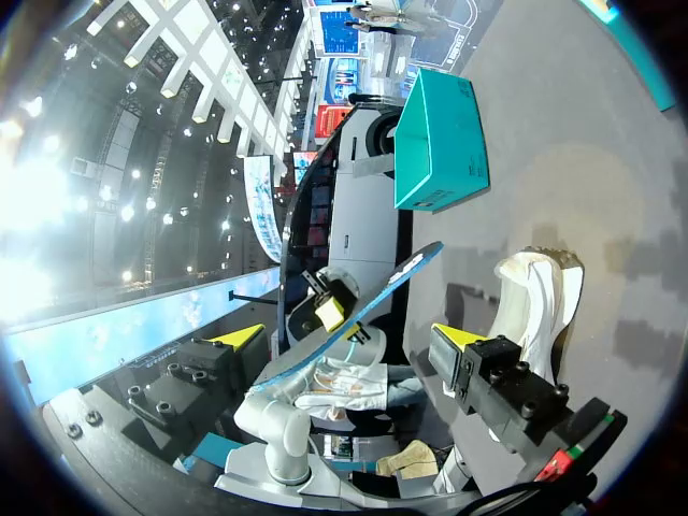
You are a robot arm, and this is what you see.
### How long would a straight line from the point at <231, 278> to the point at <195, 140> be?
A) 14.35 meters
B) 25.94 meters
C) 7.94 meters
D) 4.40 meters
D

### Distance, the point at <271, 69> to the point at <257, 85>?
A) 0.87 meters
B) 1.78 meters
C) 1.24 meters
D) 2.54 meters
A

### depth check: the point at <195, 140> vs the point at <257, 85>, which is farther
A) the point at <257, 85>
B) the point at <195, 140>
A

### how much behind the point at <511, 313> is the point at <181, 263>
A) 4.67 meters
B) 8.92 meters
A

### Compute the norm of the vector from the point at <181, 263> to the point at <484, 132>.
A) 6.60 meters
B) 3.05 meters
A

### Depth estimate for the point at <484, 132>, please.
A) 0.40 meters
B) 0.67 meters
A

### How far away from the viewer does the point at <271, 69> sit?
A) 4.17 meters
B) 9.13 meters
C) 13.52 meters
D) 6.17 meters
D

